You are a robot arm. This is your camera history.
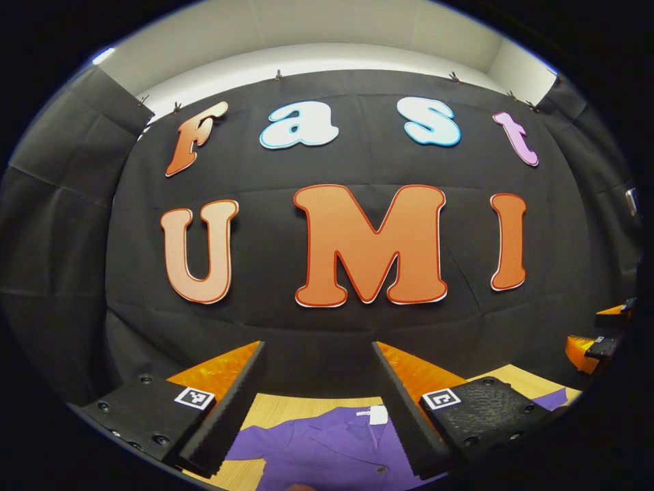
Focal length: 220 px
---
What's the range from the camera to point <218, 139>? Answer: about 61.3 cm
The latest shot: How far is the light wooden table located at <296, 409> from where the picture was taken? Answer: about 50.0 cm
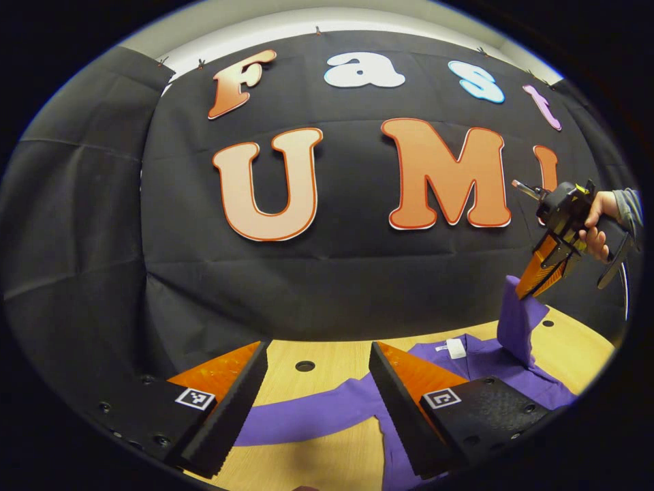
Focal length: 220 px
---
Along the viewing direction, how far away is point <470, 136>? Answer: about 43.7 cm
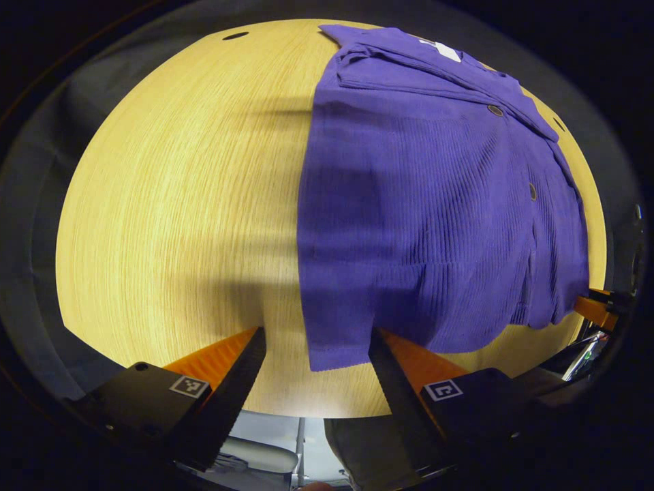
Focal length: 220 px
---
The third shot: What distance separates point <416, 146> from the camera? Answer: about 14.6 cm
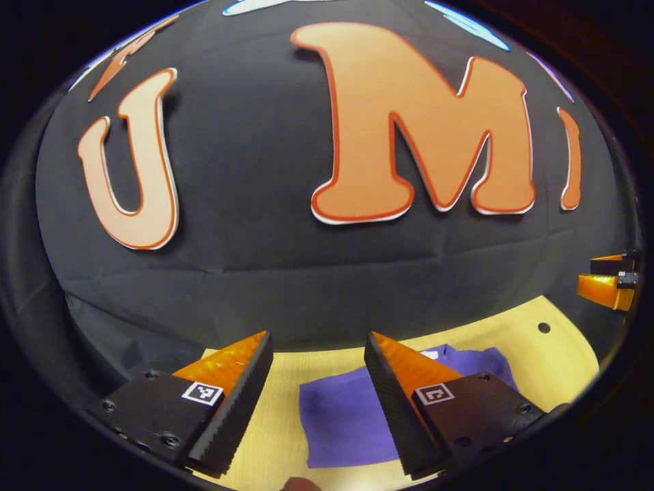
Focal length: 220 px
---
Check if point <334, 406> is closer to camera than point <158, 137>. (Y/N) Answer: N
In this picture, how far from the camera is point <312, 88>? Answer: about 16.9 cm
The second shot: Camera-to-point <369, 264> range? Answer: about 58.0 cm
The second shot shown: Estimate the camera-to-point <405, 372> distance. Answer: about 9.8 cm
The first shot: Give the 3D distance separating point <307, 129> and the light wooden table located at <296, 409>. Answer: about 99.6 cm
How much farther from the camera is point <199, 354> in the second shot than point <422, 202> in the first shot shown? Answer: 13.5 cm
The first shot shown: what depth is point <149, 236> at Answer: about 59.6 cm
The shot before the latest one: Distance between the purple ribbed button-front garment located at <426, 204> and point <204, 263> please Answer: about 16.4 cm
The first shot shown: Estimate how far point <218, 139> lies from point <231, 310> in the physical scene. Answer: about 64.9 cm
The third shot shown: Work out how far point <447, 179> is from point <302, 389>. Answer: about 21.8 cm
